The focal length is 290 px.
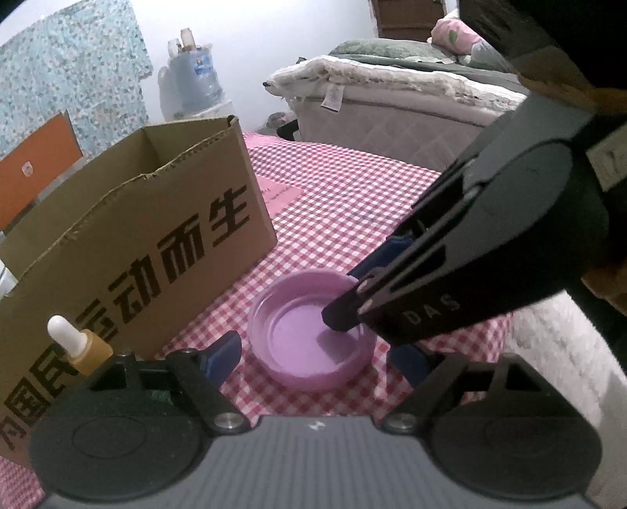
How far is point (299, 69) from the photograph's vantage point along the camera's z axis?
0.577 m

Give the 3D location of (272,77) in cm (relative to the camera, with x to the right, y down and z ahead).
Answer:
(-11.5, -48.6, 63.6)

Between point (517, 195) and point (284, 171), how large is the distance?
0.290 m

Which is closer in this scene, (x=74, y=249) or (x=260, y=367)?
(x=74, y=249)

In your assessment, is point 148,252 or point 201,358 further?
point 148,252

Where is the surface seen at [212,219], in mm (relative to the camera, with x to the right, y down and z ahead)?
(-66, -29, 176)

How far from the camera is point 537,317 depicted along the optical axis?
7.00 inches

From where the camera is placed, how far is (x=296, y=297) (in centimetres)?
17.5

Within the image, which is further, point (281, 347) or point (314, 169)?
point (314, 169)

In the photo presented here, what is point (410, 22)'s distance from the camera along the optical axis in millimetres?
1816

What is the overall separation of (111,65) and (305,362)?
180.7cm

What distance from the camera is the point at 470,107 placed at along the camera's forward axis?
0.372 meters

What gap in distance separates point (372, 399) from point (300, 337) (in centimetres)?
5.2

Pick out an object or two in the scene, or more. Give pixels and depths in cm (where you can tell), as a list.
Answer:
- purple lid (310, 335): 15.8 cm
- bed (412, 102): 44.9 cm
- cardboard box (129, 243): 13.7 cm
- water dispenser (192, 82)

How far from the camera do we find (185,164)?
0.479 ft

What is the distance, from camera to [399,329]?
10.4cm

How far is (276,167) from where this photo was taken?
13.03 inches

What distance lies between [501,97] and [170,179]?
0.471 meters
